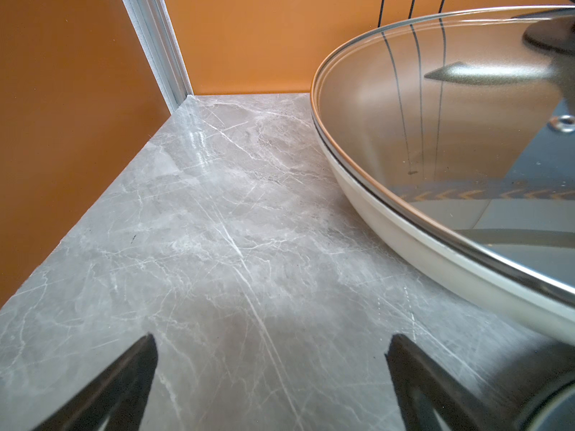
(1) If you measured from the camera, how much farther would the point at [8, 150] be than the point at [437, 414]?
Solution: 0.140 meters
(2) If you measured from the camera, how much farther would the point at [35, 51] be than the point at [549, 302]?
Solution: 0.151 meters
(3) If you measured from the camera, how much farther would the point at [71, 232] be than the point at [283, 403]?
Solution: 0.096 meters
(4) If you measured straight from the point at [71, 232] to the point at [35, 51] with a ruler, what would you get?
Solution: 0.179 meters
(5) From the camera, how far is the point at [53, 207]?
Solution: 0.252 meters
